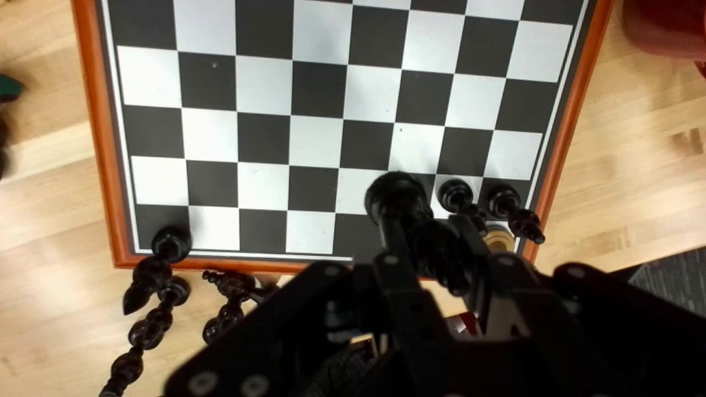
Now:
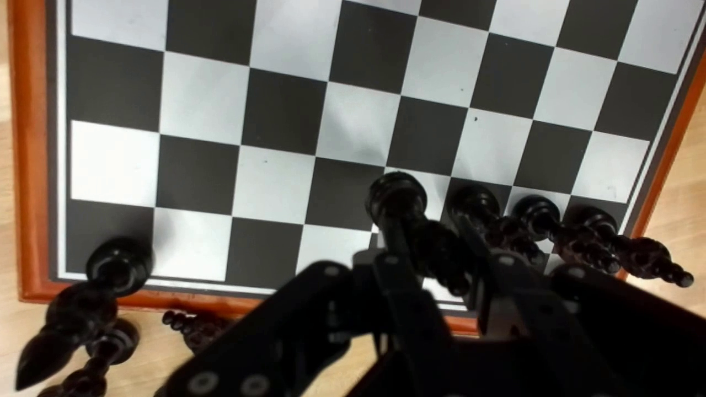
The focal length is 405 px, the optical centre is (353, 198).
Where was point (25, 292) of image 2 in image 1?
[117, 262]
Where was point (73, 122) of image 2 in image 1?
[131, 156]
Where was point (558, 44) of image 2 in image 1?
[456, 71]
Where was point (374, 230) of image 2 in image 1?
[337, 211]
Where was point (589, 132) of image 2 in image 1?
[491, 131]
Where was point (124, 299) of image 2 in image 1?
[176, 264]
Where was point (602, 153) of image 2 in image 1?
[504, 145]
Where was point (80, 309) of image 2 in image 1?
[151, 272]
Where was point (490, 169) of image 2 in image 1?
[417, 163]
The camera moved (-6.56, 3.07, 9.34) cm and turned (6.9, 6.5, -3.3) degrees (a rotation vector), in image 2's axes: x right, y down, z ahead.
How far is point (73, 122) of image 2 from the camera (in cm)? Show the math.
Match in image 1: (131, 156)
Lens distortion: small
Without the rotation = (131, 156) rotated by (-6.9, -6.5, 3.3) degrees = (71, 189)
Disparity in y = 189 - 122 = 67 px
Pixels from centre = 189 - 198 = -9 px
Depth = (focal length * move down - pixels from centre * move ahead) / disparity = (405 * 3.07 - (-9) * 9.34) / 67 = (1243.35 - (-84.06)) / 67 = 1327.41 / 67 = 19.8 cm
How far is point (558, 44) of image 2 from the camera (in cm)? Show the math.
Match in image 1: (456, 71)
Lens distortion: small
Without the rotation = (456, 71) rotated by (-6.9, -6.5, 3.3) degrees = (411, 130)
Disparity in x = 411 - 558 = -147 px
Pixels from centre = 411 - 353 = 58 px
Depth = (focal length * move right - pixels from centre * move ahead) / disparity = (405 * (-6.56) - 58 * 9.34) / (-147) = (-2656.8 - 541.72) / (-147) = -3198.52 / (-147) = 21.8 cm
